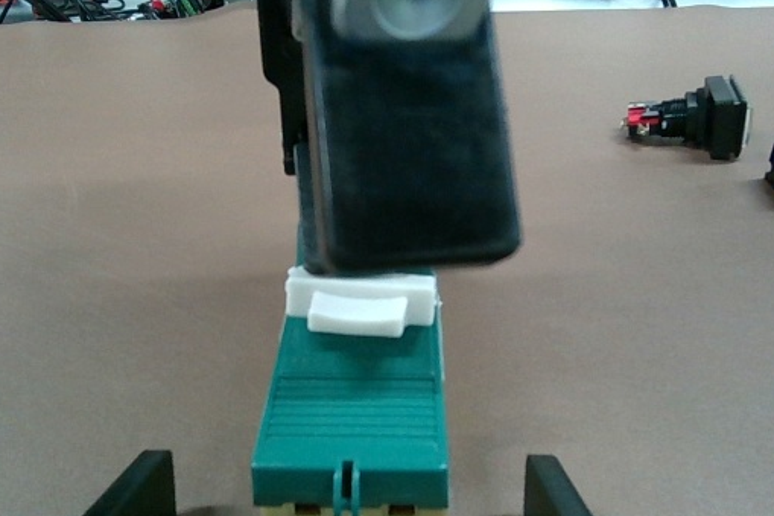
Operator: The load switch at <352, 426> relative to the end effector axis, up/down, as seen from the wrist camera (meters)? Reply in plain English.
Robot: Shift 0.028m up to line up.
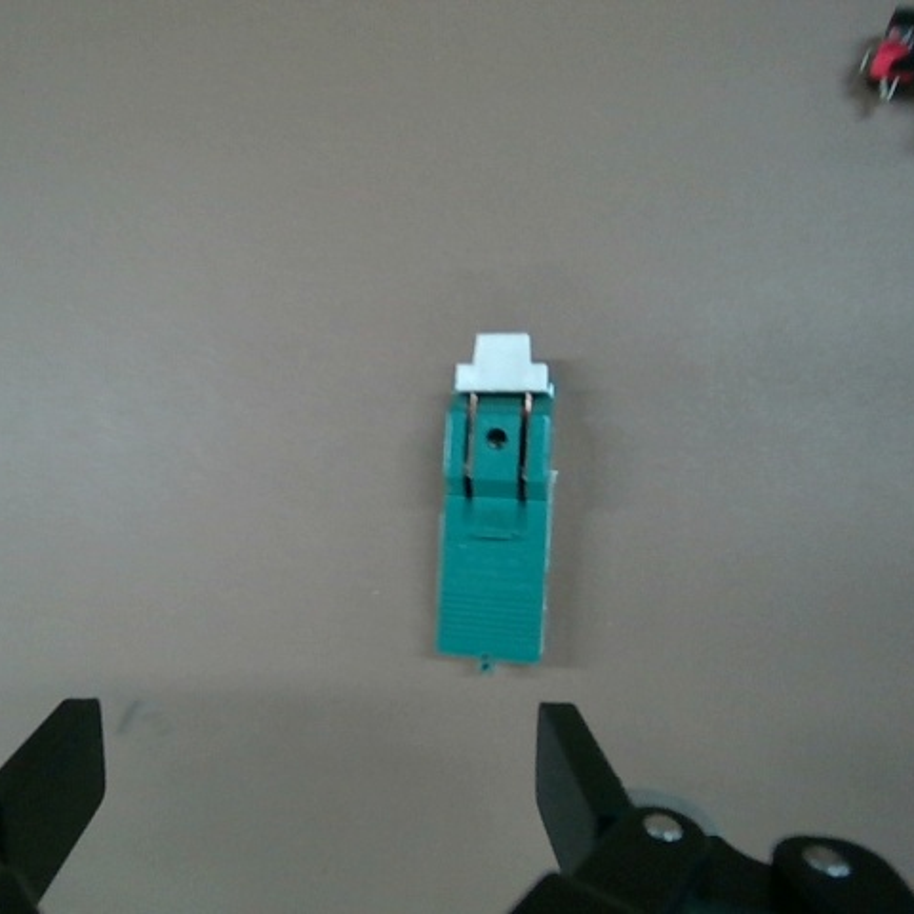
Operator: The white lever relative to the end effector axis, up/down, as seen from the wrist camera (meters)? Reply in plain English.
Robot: Shift 0.092m up to line up.
